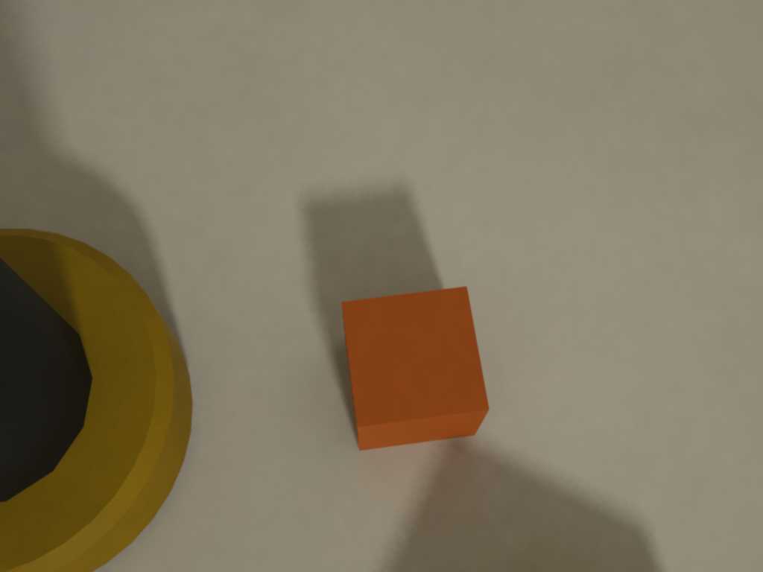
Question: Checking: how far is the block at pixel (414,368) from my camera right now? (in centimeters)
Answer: 24.1

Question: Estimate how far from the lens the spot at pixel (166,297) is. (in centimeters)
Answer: 28.6

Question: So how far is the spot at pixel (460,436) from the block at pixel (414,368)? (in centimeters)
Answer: 3.9

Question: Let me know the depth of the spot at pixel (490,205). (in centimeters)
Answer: 29.8

